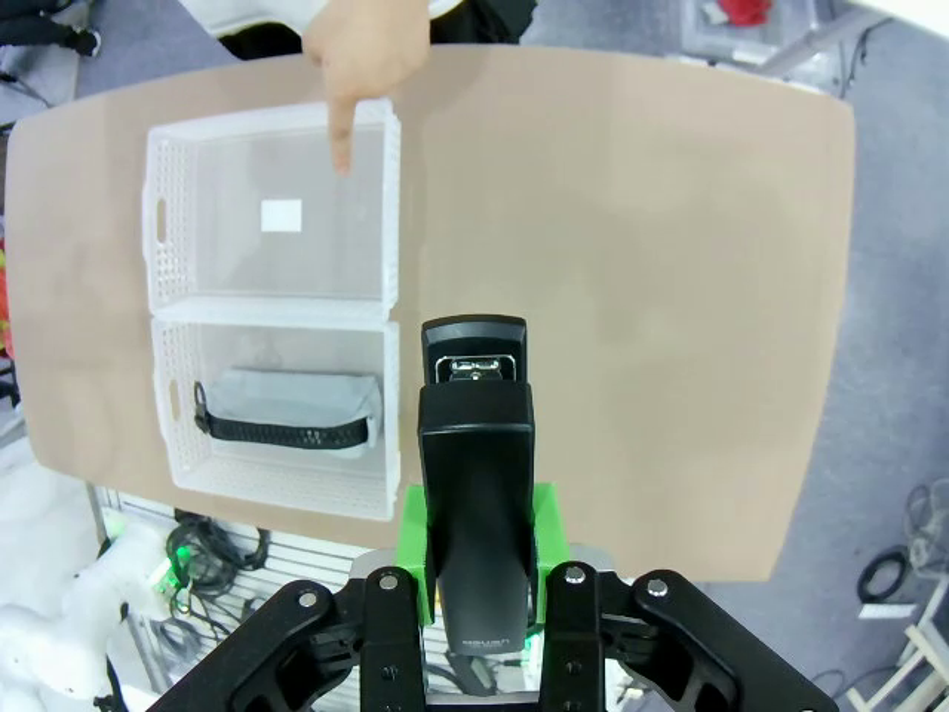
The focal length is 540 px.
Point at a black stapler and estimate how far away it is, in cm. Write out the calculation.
Location: (475, 447)
Edges: (426, 497), (532, 495)
Size in pixels = √((532 − 426)² + (497 − 495)²) = 106 px
Physical size ≈ 2.4 cm
Distance = focal length × physical size / size in pixels = 540 × 2.4 / 106 = 12.2 cm
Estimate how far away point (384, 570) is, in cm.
10.9
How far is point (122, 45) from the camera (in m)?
1.339
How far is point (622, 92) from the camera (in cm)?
48.4
